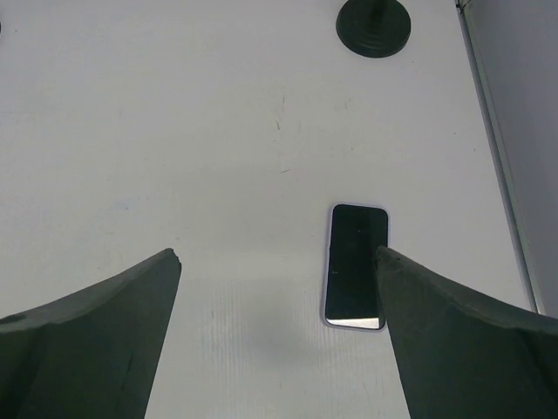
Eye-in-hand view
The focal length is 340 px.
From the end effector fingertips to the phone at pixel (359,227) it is 280 millimeters.
